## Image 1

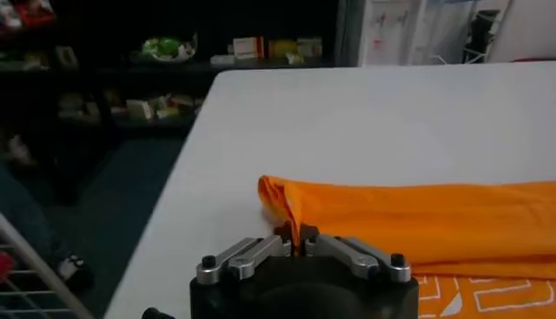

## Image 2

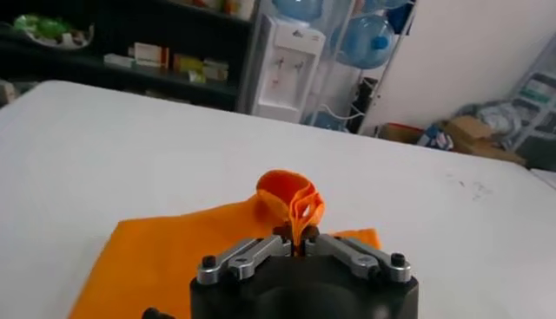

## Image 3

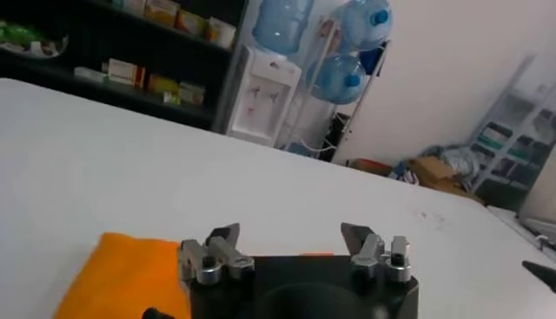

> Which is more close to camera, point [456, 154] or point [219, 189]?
point [219, 189]
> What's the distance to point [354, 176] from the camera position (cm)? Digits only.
68.9
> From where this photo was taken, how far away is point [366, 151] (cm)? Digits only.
236.4
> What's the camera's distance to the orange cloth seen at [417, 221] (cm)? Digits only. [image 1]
26.4
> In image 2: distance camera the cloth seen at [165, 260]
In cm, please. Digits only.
27.0
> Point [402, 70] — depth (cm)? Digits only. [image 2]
206.7
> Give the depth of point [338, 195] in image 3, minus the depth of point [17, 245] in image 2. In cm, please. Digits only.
30.3
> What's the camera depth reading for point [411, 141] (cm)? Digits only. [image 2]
229.0
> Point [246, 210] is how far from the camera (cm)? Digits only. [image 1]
28.4
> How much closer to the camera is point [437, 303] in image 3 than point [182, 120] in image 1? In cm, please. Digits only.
146.3
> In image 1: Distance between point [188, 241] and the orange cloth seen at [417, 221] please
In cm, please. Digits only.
21.1
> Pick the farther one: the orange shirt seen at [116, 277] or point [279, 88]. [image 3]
point [279, 88]
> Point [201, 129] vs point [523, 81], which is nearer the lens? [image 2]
point [201, 129]
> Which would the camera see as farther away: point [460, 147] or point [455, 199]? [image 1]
point [460, 147]
